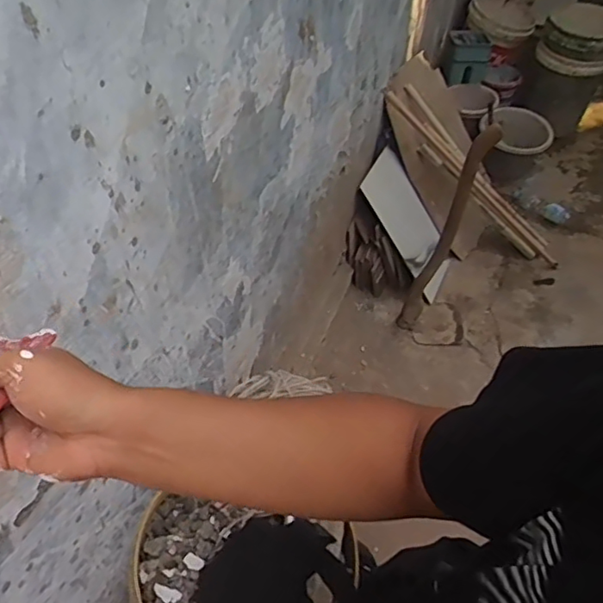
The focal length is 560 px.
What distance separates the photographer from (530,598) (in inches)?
10.52

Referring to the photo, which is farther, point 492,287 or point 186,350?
point 492,287

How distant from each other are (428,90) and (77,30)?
1.825 m

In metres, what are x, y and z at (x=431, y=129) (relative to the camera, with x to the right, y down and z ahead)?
(0.467, -0.619, 2.018)

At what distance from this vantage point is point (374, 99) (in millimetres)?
1737

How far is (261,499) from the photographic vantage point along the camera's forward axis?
38.6cm

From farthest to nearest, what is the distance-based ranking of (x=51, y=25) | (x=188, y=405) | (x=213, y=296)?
(x=213, y=296) > (x=51, y=25) > (x=188, y=405)

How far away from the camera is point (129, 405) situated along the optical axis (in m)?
0.360

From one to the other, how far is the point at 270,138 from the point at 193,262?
30.0 centimetres

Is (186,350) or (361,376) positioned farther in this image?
(361,376)

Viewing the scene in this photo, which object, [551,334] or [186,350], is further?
[551,334]

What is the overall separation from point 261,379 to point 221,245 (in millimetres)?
229

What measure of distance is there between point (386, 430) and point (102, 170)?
394 millimetres

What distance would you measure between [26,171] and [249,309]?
2.273 ft

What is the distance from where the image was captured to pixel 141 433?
1.179 ft

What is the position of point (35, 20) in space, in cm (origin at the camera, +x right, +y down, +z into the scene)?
(-21.2, -22.5, 44.8)

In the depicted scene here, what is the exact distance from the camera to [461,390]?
1.891 m

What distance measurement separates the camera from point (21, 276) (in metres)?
0.516

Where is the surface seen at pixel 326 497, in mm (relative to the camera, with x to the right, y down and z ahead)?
(17, 139, 396)

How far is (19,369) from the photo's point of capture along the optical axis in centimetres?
34.2

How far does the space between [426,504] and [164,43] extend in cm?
54.3

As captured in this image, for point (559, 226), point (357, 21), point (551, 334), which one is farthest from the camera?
point (559, 226)

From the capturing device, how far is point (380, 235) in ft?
6.425
